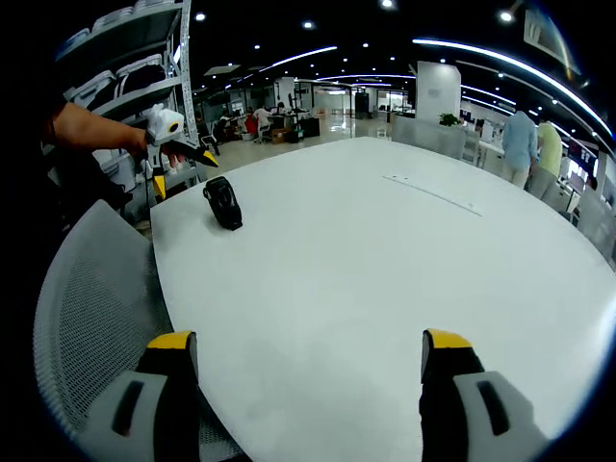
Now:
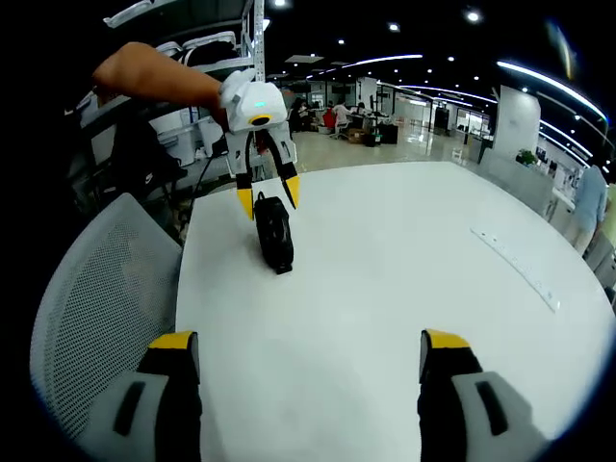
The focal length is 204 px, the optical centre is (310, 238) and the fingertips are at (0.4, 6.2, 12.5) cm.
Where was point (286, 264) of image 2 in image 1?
[237, 221]
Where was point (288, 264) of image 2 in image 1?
[239, 221]
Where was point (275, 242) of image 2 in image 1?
[226, 205]
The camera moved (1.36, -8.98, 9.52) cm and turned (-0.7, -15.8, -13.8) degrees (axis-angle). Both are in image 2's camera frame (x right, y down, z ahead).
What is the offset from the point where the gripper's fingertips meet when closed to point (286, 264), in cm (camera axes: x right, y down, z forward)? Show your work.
In image 1: (237, 221)
Lens distortion: small
With the camera's turn undone = (237, 221) rotated by (0.7, 15.8, 13.8) degrees = (302, 210)
Shift in y = 210 - 264 = -54 px
Pixels from centre = 210 - 238 = -28 px
Depth = (focal length × move down - pixels from centre × move ahead) / shift = (204 × (-8.98) - (-28) × 9.52) / (-54) = (-1831.92 - (-266.56)) / (-54) = -1565.36 / (-54) = 29.0 cm
Right of the camera = (x - centre x) × depth / focal length = (286 - 310) × 29.0 / 204 = -3.4 cm
Down from the camera = (y - centre y) × depth / focal length = (264 - 238) × 29.0 / 204 = 3.7 cm
Offset = (right, down, depth) - fingertips = (-3.4, 3.7, 29.0) - (0.4, 6.2, 12.5) = (-3.8, -2.5, 16.5) cm
Would closing now pinch that exact spot? no
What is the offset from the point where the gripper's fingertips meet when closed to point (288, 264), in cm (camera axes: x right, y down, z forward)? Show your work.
In image 1: (239, 221)
Lens distortion: small
With the camera's turn undone = (239, 221) rotated by (0.7, 15.8, 13.8) degrees = (303, 210)
Shift in y = 210 - 264 = -54 px
Pixels from centre = 210 - 238 = -28 px
Depth = (focal length × move down - pixels from centre × move ahead) / shift = (204 × (-8.98) - (-28) × 9.52) / (-54) = (-1831.92 - (-266.56)) / (-54) = -1565.36 / (-54) = 29.0 cm
Right of the camera = (x - centre x) × depth / focal length = (288 - 310) × 29.0 / 204 = -3.1 cm
Down from the camera = (y - centre y) × depth / focal length = (264 - 238) × 29.0 / 204 = 3.7 cm
Offset = (right, down, depth) - fingertips = (-3.1, 3.7, 29.0) - (0.4, 6.2, 12.5) = (-3.5, -2.5, 16.5) cm
Would closing now pinch that exact spot? no
